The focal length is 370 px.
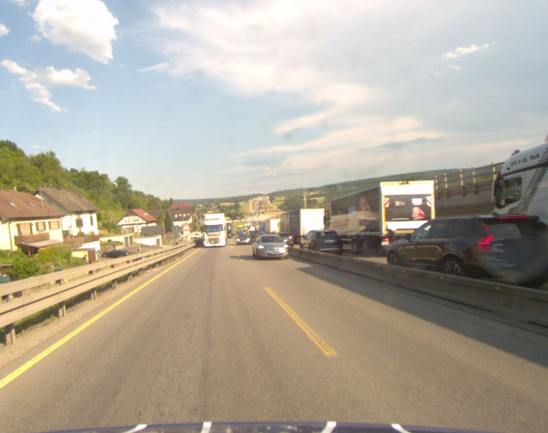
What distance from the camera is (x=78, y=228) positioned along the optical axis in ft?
218

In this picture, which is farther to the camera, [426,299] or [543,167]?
[543,167]

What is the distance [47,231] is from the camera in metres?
45.5

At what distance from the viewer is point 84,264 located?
44.4m

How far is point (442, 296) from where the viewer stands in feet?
27.3

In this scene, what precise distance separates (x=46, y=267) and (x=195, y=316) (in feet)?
118

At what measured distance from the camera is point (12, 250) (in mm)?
34650

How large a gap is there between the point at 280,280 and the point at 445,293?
550 cm

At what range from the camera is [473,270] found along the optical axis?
8.86 metres

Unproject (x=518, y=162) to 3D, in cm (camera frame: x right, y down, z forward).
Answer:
(651, -142, 1177)

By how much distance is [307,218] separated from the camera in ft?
133

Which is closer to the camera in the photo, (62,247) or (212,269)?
(212,269)

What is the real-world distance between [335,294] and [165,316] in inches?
176

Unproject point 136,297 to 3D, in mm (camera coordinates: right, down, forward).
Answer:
(-3839, 2210, 9391)

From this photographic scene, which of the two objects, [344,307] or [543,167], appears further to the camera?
[543,167]

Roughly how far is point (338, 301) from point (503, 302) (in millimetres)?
3095

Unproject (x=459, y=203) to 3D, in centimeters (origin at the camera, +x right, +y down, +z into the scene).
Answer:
(1169, -76, 2714)

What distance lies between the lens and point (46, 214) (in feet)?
149

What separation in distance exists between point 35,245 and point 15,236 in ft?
9.61

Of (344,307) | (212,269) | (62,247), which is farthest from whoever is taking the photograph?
(62,247)

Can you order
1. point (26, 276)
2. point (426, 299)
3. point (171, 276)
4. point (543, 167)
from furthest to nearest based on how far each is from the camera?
point (26, 276), point (171, 276), point (543, 167), point (426, 299)

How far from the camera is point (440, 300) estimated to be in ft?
27.1

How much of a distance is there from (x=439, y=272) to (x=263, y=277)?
5.70 meters
